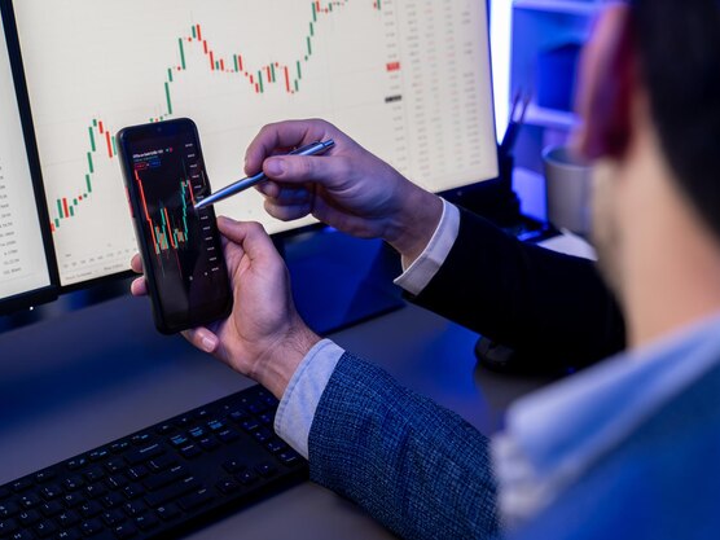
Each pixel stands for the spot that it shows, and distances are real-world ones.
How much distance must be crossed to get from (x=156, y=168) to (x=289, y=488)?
0.29 metres

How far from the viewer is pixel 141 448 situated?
0.83 m

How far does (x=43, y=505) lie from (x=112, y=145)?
33 centimetres

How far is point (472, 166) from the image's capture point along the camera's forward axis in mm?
1122

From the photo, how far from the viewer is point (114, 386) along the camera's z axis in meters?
0.98

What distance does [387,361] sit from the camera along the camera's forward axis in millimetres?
1008

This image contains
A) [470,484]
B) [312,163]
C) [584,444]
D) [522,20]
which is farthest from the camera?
[522,20]

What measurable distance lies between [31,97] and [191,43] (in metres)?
0.16

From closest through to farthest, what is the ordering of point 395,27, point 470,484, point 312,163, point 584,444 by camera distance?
point 584,444
point 470,484
point 312,163
point 395,27

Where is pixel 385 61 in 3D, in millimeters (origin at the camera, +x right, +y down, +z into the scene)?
(26, -218, 1042)

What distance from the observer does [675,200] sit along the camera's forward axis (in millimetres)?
380

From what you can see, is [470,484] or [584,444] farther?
[470,484]

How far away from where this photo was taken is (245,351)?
863 millimetres

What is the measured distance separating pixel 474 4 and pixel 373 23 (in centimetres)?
13

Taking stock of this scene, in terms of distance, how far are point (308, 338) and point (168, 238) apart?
15cm

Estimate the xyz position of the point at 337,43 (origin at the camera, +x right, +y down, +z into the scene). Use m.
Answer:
(-0.02, -0.23, 1.01)

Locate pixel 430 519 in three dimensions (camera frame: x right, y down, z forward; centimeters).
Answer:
(5, 18, 73)

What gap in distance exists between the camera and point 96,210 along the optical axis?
0.92 meters

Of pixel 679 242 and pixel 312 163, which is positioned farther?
pixel 312 163

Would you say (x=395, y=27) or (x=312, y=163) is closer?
(x=312, y=163)

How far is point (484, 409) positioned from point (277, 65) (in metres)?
0.39

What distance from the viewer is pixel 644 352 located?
37 cm

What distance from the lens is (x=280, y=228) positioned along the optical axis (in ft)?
3.32
